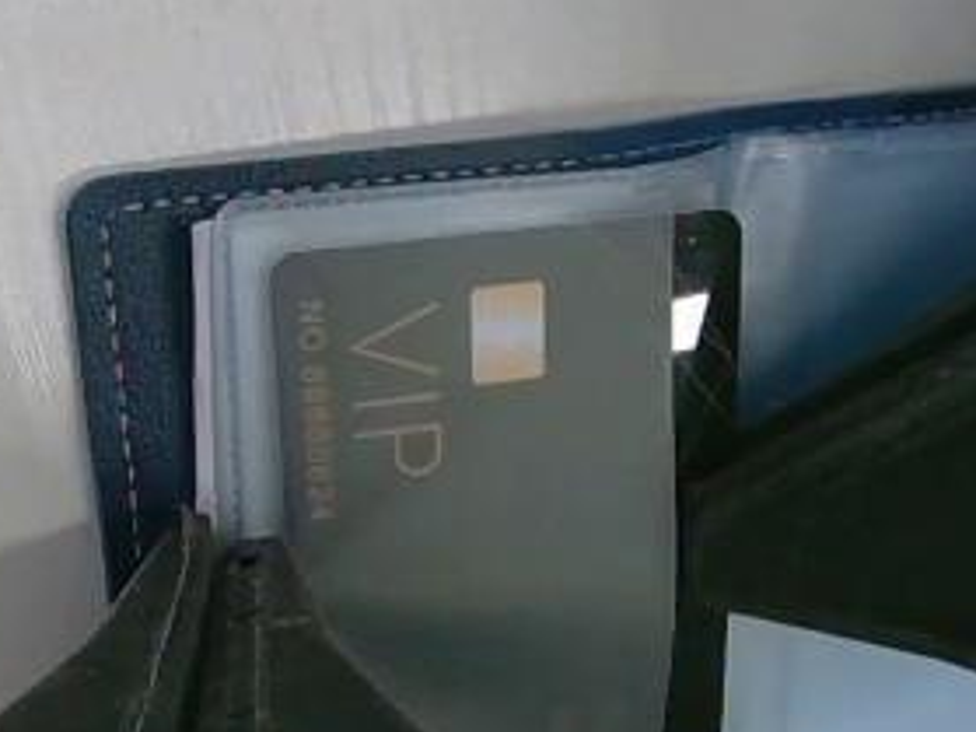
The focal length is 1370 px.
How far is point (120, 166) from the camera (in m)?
0.140
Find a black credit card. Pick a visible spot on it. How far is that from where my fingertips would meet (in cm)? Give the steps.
Where the fingertips would meet: at (233, 568), depth ≈ 14.9 cm
Black credit card: at (488, 394), depth ≈ 15.1 cm
Ahead = object depth - fingertip depth = 15.1 - 14.9 = 0.2 cm
Right of the fingertips ≈ 2.8 cm
Down from the fingertips ≈ -1.9 cm
Straight-line distance = sqrt(ahead^2 + right^2 + down^2) = sqrt(0.2^2 + 2.8^2 + (-1.9)^2) = 3.4 cm
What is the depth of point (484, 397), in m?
0.151
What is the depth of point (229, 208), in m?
0.141
